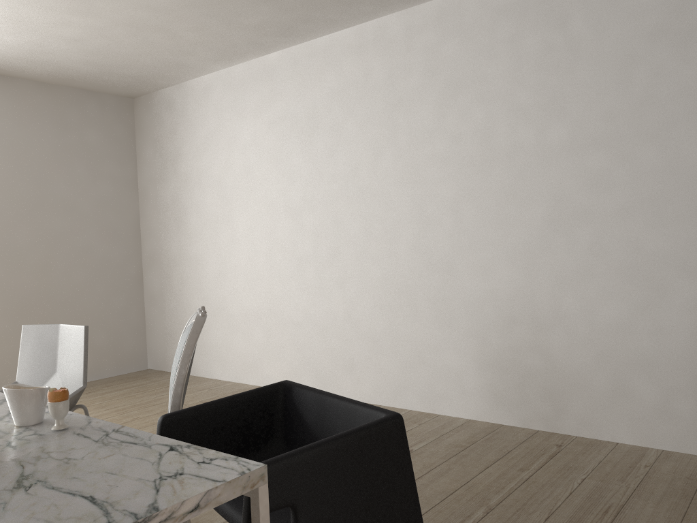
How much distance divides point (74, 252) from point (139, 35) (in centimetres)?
193

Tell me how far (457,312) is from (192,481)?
2462mm

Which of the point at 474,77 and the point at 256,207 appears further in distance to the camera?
the point at 256,207

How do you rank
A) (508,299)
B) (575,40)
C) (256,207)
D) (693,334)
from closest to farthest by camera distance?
(693,334), (575,40), (508,299), (256,207)

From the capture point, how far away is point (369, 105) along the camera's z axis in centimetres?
372

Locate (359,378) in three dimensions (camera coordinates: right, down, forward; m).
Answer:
(0.07, 0.75, 3.88)

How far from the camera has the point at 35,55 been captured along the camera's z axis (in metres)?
4.04

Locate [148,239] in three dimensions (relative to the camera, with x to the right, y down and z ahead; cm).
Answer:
(-173, -19, 524)

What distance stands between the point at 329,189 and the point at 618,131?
5.86ft

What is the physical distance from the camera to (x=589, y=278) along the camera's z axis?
2.96 meters

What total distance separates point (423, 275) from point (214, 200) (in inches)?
76.4

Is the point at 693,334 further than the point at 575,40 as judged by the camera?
No

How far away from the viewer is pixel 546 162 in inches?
120

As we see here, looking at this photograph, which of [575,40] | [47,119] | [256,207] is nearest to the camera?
[575,40]

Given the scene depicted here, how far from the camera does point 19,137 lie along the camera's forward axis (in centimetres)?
452

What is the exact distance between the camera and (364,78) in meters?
3.74

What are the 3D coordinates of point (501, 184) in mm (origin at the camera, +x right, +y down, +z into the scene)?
(817, -411, 3214)

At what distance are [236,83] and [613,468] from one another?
11.4 feet

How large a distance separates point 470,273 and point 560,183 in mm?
681

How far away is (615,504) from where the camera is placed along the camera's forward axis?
2.25 metres

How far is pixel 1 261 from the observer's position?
4.41 m

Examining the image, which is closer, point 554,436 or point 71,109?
point 554,436

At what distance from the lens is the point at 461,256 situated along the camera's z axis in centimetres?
338
